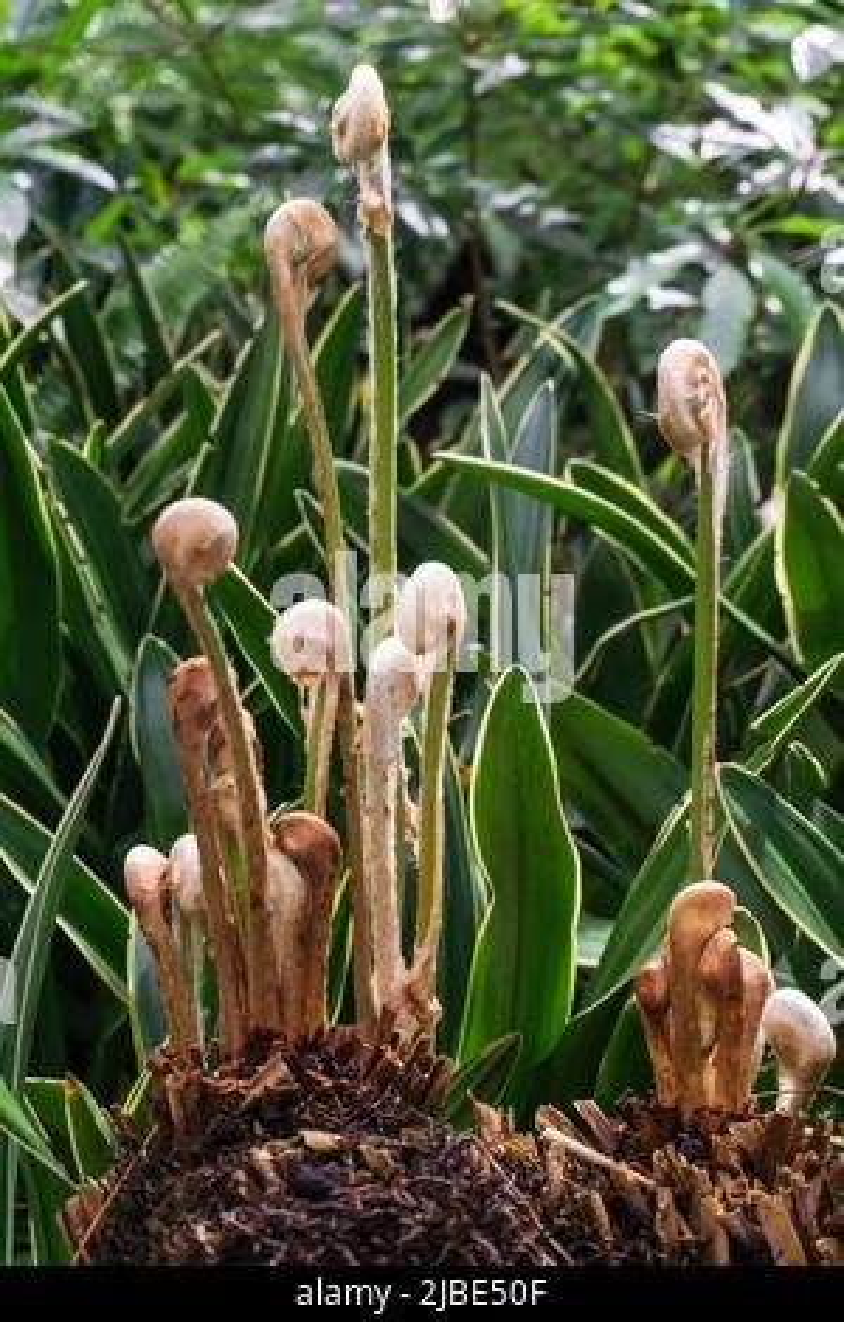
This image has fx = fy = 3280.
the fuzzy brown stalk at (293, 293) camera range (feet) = 5
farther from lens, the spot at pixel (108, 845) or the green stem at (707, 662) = spot at pixel (108, 845)
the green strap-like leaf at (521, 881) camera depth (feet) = 6
